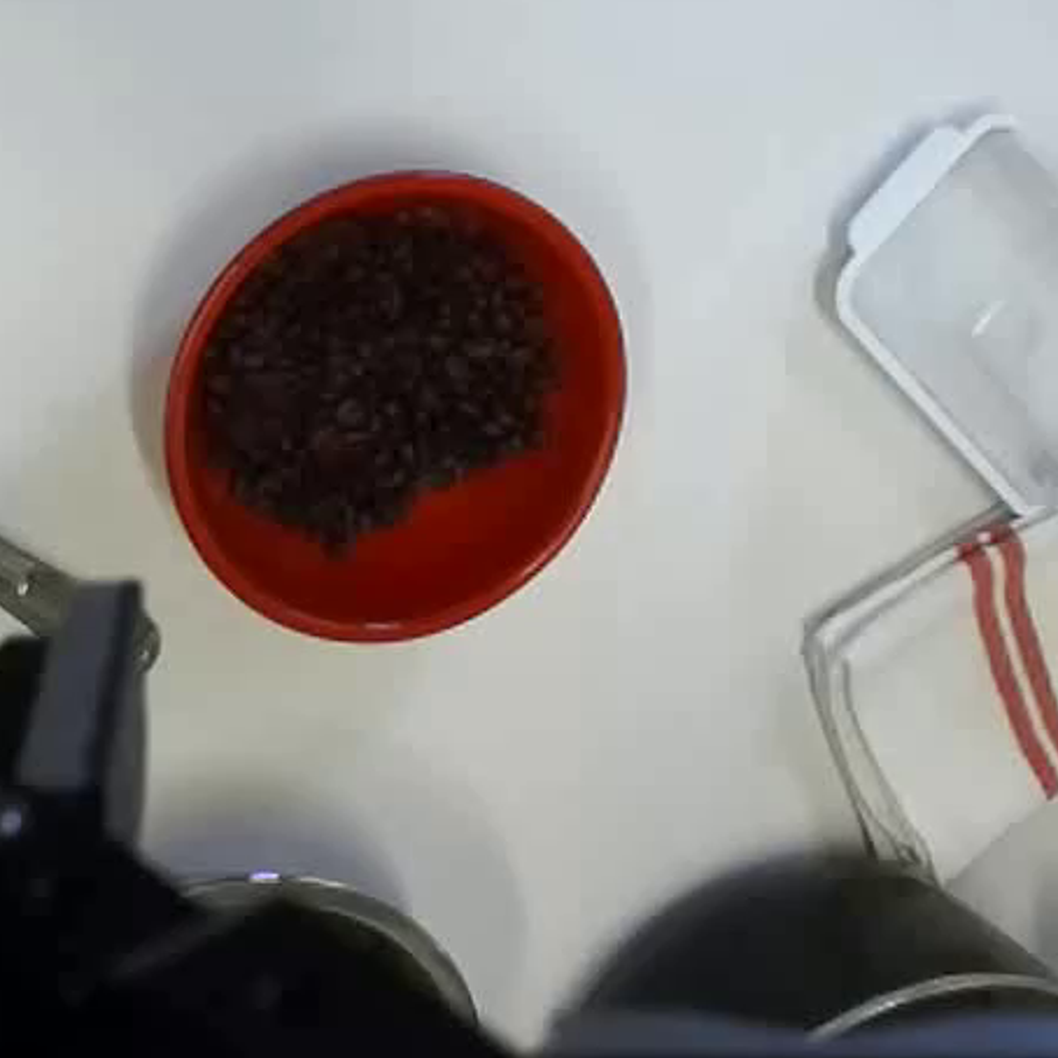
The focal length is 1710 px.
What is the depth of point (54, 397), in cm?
58.0
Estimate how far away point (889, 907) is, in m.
0.689
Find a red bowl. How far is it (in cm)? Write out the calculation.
Position in the image: (432, 569)
Edges: (220, 579), (568, 231)
Size in the image = √((568 − 220)² + (579 − 231)²) = 492 px
Actual size ≈ 16.4 cm
Depth = focal length × actual size / size in the image = 1710 × 16.4 / 492 = 57.0 cm
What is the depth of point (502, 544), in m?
0.609
